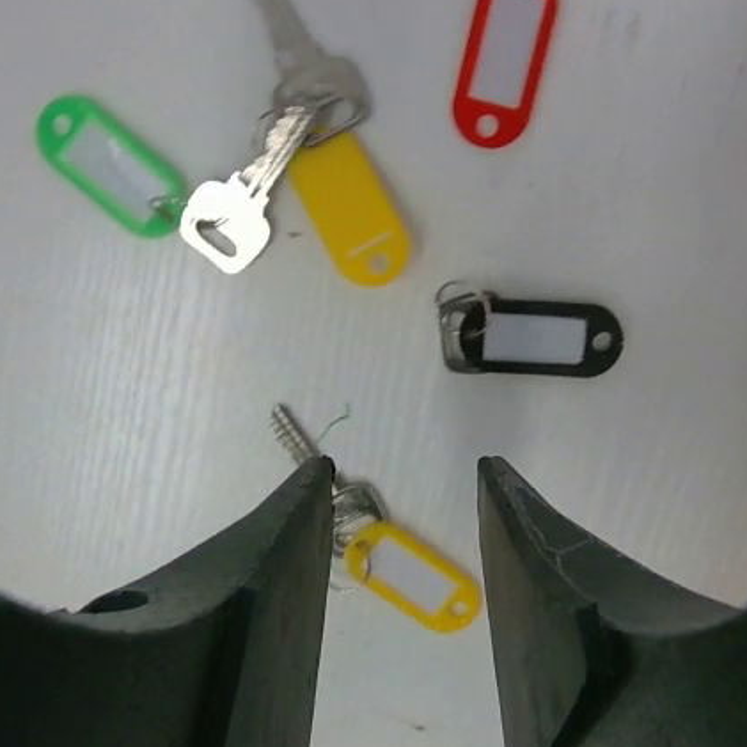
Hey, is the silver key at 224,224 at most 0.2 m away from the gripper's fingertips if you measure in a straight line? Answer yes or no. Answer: Yes.
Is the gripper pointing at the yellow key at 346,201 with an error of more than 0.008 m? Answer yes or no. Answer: Yes.
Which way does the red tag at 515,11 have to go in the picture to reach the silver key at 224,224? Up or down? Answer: Down.
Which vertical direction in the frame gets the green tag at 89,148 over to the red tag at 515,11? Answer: Up.
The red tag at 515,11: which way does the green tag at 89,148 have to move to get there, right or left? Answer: Right.
